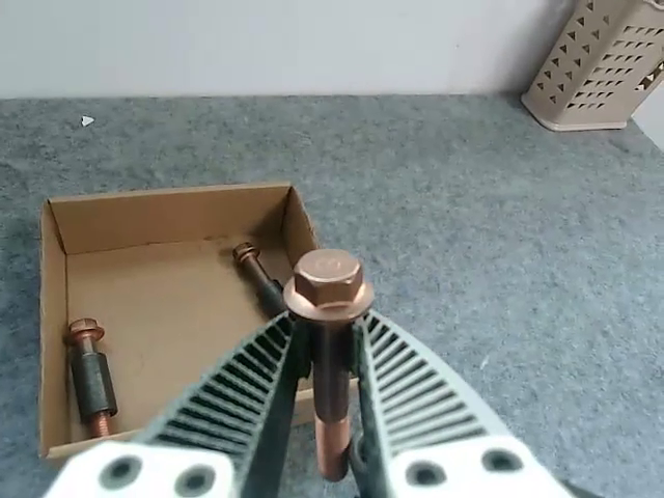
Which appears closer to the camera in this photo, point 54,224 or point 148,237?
point 54,224

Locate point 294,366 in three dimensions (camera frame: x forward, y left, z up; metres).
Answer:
(0.115, 0.009, -0.029)

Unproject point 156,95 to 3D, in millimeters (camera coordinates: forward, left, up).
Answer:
(433, 162, 141)

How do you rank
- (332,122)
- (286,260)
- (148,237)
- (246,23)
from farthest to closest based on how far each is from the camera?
(332,122), (246,23), (286,260), (148,237)

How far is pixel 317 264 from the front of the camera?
11.2 cm

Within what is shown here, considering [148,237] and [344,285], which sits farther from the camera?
[148,237]

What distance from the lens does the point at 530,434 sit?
31.7 centimetres

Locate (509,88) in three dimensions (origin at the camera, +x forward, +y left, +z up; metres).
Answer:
(0.605, -0.229, 0.206)

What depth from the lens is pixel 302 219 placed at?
32.4 cm

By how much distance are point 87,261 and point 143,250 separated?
0.04 meters

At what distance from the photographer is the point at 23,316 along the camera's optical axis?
0.922 feet

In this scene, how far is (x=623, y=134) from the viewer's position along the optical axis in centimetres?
62.9

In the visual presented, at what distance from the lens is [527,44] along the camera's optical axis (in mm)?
553

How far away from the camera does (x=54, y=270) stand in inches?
10.72

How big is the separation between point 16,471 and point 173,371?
0.09 m

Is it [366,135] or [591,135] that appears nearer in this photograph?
[366,135]

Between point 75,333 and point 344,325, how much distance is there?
0.21 metres

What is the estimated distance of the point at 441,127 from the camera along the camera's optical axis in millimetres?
526

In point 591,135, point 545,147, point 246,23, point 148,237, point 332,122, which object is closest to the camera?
point 148,237

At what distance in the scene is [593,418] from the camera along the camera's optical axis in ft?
1.11

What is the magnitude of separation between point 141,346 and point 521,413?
0.26 metres

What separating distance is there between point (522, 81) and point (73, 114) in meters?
0.52

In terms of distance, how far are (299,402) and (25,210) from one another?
0.24 m
